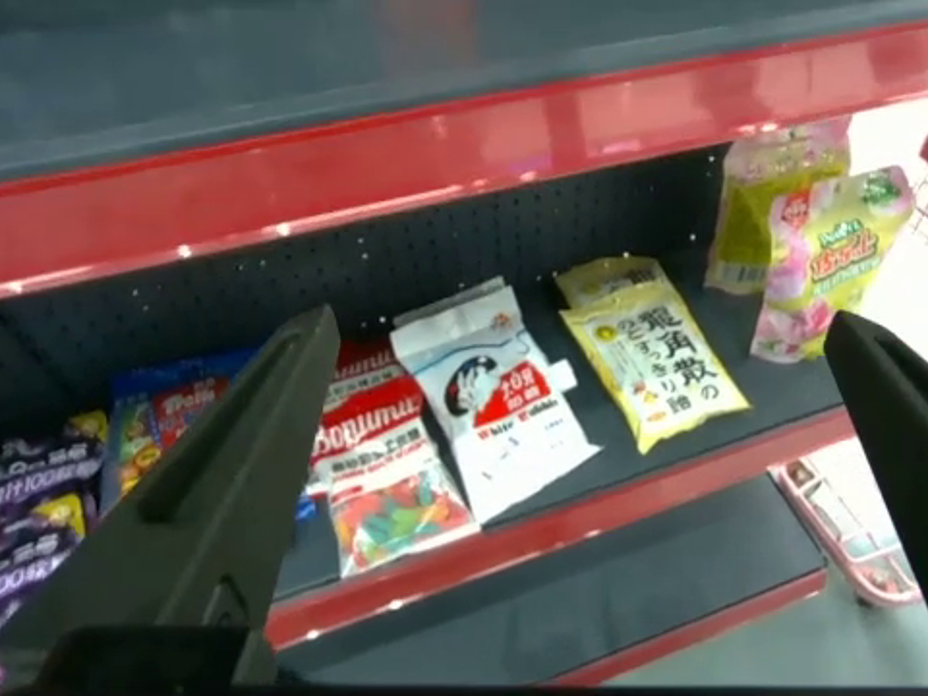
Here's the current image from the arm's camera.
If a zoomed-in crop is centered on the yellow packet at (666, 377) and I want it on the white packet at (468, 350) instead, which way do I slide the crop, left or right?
left

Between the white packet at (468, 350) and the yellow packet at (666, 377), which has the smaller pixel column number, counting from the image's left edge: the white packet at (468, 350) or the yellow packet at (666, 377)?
the white packet

